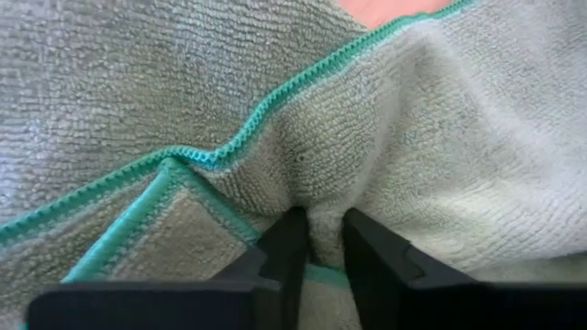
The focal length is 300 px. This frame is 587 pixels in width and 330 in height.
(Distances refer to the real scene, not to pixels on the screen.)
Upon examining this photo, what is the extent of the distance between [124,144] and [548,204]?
160 millimetres

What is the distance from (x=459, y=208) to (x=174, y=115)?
111mm

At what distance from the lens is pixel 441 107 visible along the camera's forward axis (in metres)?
0.119

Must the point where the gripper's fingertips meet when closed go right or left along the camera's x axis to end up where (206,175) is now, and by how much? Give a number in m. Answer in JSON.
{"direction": "left", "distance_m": 0.040}

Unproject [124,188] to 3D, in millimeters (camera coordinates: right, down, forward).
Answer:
(-56, 7, 96)

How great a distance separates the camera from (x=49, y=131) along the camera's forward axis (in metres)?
0.092

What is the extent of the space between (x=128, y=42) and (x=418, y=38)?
105 millimetres

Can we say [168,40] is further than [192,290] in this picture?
Yes

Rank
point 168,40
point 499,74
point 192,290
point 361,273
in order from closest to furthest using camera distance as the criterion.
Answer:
point 192,290 → point 361,273 → point 168,40 → point 499,74

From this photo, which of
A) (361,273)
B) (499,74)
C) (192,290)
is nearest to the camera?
(192,290)

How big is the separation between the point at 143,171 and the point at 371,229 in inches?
2.95

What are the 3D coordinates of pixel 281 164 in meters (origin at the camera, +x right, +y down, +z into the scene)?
(-0.005, -0.001, 0.105)

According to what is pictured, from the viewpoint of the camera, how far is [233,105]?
0.337 ft

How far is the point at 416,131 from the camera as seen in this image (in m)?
0.117

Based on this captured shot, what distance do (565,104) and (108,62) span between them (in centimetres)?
18.3

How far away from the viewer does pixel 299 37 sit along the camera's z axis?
0.105 metres

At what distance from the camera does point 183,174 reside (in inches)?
3.85

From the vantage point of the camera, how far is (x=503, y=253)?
112 millimetres

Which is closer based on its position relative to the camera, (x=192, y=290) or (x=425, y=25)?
(x=192, y=290)

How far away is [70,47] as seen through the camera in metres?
0.094

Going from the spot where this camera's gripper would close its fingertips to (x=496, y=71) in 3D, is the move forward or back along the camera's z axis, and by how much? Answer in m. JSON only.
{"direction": "forward", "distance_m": 0.021}

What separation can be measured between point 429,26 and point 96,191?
136 millimetres

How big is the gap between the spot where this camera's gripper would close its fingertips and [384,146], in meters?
0.037

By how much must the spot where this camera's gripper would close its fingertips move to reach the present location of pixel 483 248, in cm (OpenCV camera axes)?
(6.1, 1.1, 0.1)

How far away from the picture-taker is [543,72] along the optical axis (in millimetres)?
132

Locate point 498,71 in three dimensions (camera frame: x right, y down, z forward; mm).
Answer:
(90, -43, 131)

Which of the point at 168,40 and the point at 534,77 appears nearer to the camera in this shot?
the point at 168,40
